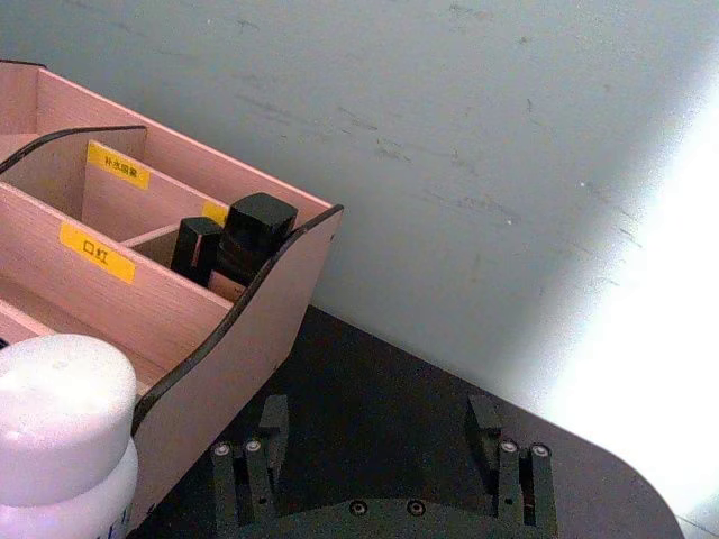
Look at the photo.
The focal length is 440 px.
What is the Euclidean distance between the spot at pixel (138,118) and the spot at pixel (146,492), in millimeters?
262mm
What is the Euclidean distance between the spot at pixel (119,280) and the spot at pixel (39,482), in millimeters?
155mm
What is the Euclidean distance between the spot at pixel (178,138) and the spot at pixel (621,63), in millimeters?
329mm
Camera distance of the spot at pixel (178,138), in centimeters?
32.7cm
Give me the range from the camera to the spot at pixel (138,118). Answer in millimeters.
333mm
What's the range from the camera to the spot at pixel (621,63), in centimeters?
31.8cm
